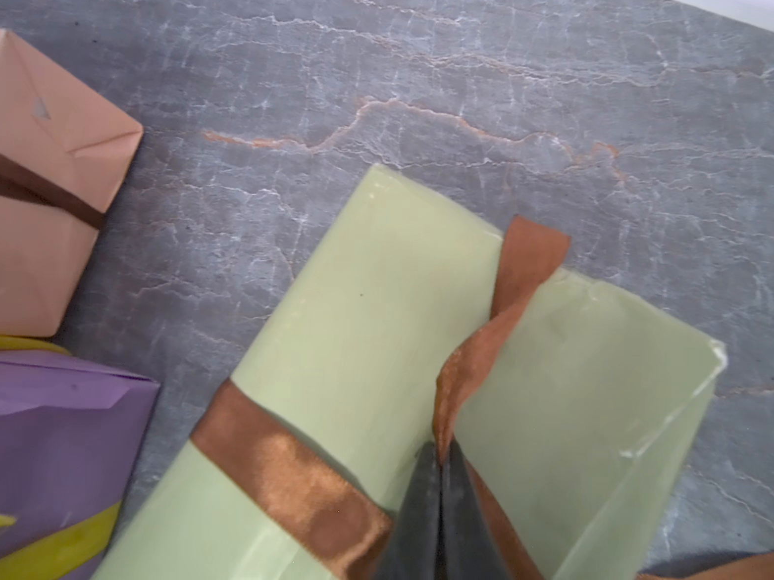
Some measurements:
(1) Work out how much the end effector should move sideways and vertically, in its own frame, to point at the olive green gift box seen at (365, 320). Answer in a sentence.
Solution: To center the olive green gift box seen at (365, 320) on the tool axis, the gripper moves 2.4 cm left and 2.7 cm up.
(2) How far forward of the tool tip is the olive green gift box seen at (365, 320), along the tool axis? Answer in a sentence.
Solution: In the gripper's forward direction, the gap from the tips to the olive green gift box seen at (365, 320) measures 2.8 cm.
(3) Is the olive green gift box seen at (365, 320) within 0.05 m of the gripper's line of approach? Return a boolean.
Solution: True
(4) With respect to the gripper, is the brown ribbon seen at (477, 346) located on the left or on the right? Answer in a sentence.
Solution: With respect to the fingers, the brown ribbon seen at (477, 346) is located on the right.
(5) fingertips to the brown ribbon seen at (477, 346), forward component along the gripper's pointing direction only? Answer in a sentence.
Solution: The remaining forward travel before the fingers are even with the brown ribbon seen at (477, 346) is 2.0 cm.
